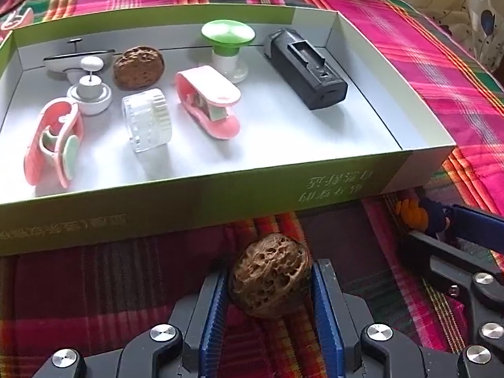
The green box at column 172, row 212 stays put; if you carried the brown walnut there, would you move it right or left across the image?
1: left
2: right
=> 1
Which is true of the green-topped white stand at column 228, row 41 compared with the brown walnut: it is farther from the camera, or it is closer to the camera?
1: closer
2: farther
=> 2
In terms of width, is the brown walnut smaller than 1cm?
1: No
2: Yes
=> 1
